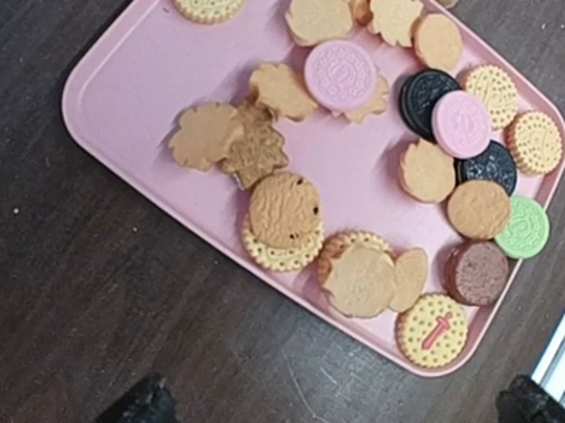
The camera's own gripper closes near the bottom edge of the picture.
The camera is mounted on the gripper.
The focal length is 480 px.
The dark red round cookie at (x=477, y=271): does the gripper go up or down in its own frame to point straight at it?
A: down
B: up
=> A
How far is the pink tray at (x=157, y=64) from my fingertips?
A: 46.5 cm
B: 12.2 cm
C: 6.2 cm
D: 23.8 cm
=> D
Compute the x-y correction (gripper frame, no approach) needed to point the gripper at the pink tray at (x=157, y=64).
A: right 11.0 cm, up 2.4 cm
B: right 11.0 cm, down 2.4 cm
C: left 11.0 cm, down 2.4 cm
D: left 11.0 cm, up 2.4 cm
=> D
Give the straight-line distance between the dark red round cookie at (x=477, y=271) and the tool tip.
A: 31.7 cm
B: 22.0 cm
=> B
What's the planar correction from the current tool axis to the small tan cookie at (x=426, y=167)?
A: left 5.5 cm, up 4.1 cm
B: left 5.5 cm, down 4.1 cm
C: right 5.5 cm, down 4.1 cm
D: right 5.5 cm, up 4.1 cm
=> C
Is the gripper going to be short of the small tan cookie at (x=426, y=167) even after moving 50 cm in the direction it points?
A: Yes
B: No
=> B
